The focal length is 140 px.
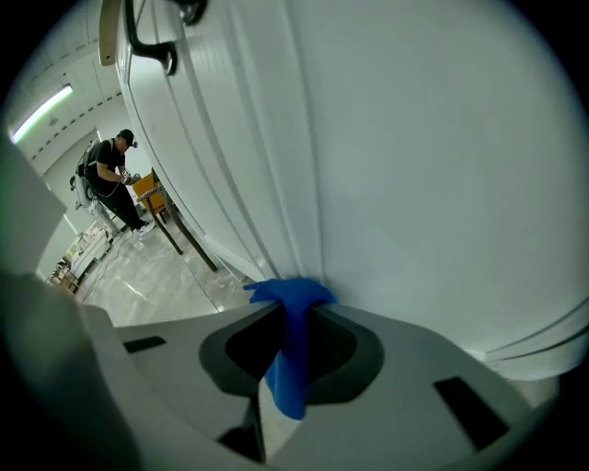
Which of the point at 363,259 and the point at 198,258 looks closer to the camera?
the point at 363,259

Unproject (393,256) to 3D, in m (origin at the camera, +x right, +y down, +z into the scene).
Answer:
(0.042, 0.010, 0.052)

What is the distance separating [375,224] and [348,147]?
29mm

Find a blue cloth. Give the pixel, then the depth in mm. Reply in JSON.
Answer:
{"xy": [292, 342], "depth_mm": 93}

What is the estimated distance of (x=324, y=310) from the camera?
85 millimetres

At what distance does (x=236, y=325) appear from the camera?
0.201ft

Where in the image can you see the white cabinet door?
(424, 175)

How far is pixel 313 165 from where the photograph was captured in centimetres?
4.5

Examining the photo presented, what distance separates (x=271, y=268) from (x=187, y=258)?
2.477 feet

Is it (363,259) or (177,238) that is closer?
(363,259)

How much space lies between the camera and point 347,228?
57mm

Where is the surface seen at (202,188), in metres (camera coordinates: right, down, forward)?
(-0.091, -0.044, 0.117)

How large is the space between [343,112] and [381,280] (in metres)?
0.077

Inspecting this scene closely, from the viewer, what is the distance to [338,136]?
3.4 centimetres

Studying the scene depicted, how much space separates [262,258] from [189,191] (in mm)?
135

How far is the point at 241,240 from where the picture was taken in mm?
149

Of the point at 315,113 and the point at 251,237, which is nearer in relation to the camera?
the point at 315,113

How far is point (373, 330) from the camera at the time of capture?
2.17 inches

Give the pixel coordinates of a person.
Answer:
(108,173)

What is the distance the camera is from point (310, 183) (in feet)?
0.170
